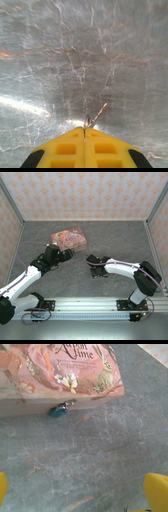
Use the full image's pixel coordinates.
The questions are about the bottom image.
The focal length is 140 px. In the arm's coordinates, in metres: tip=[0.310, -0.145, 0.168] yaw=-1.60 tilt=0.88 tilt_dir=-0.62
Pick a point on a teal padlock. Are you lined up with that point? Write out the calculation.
Teal padlock: at (57, 411)
Where the gripper would land if lowered straight down: (22, 469)
Gap right in the image ≈ 0.040 m
Gap up in the image ≈ 0.094 m
Image right, in the arm's axes = (cos(yaw), sin(yaw)) = (cos(-1.60), sin(-1.60)) = (-0.029, -1.000)
Image up, in the arm's axes = (-sin(yaw), cos(yaw)) = (1.000, -0.029)
Move = gap right × image right + gap up × image up = 0.040 × (-0.029, -1.000) + 0.094 × (1.000, -0.029) = (0.093, -0.043) m
Target = tip + move = (0.310, -0.145) + (0.093, -0.043) = (0.403, -0.188) m
Length of the move = √(0.093² + (-0.043)²) = 0.102 m
Lined up (within 0.02 m)? 0.102 ≥ 0.02, so no
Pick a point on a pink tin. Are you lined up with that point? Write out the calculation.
Pink tin: at (33, 375)
Where the gripper would land if lowered straight down: (22, 469)
Gap right in the image ≈ -0.015 m (measured in the arm's xy plane; from this camera angle, the point appears right of the landing spot)
Gap up in the image ≈ 0.117 m
Image right, in the arm's axes = (cos(yaw), sin(yaw)) = (cos(-1.60), sin(-1.60)) = (-0.029, -1.000)
Image up, in the arm's axes = (-sin(yaw), cos(yaw)) = (1.000, -0.029)
Move = gap right × image right + gap up × image up = -0.015 × (-0.029, -1.000) + 0.117 × (1.000, -0.029) = (0.117, 0.012) m
Target = tip + move = (0.310, -0.145) + (0.117, 0.012) = (0.427, -0.133) m
Length of the move = √(0.117² + 0.012²) = 0.118 m
Lined up (within 0.02 m)? 0.118 ≥ 0.02, so no
